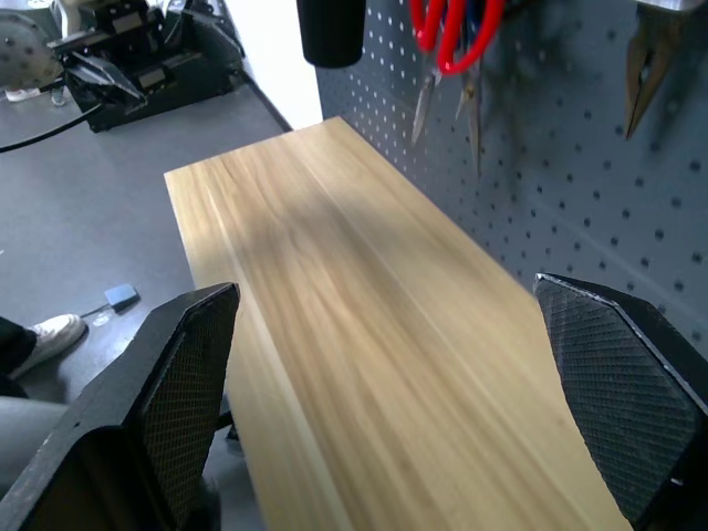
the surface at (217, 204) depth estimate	58.8 centimeters
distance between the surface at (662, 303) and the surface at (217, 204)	50.1 centimeters
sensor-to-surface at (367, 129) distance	63.4 centimeters
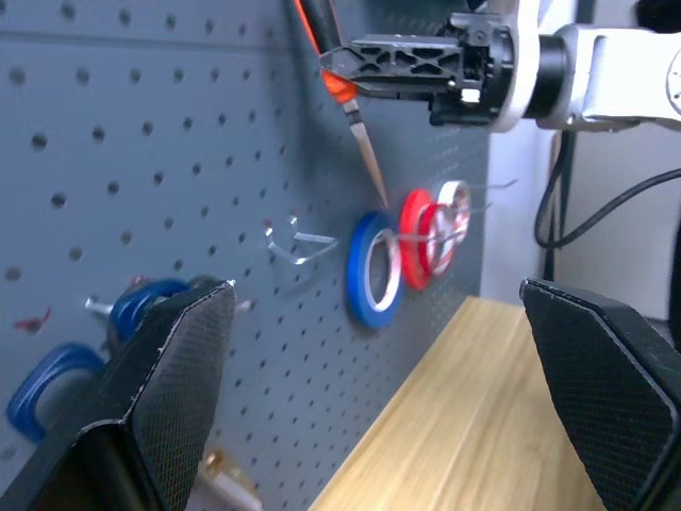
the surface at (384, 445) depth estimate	44.6 centimeters
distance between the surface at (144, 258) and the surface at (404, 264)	29.1 centimeters
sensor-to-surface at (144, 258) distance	21.2 centimeters
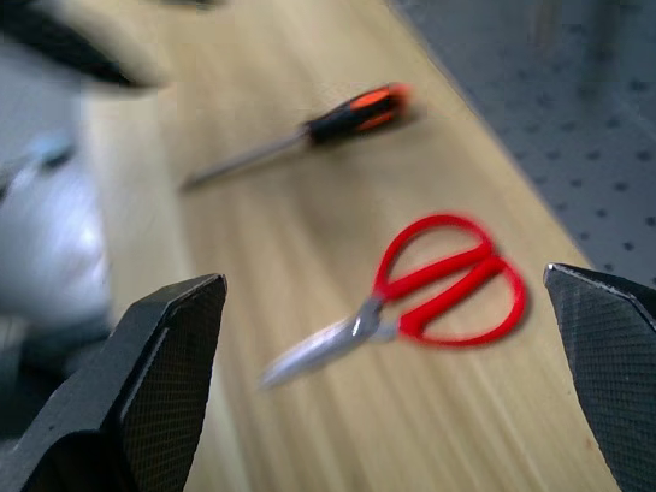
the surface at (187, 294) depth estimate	8.4 centimeters
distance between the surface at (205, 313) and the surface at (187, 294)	0.7 centimeters
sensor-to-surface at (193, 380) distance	8.1 centimeters
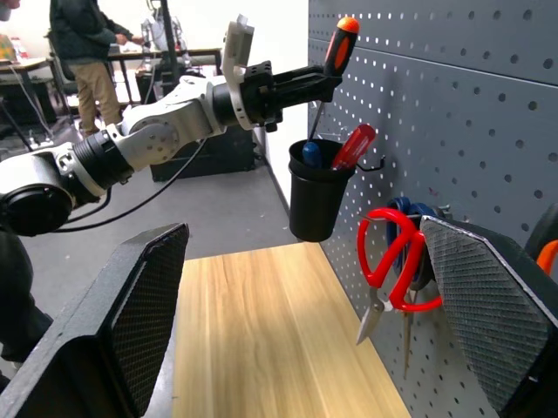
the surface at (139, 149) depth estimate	36.2 centimeters
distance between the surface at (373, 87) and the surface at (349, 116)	8.0 centimeters
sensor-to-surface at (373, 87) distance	38.6 centimeters
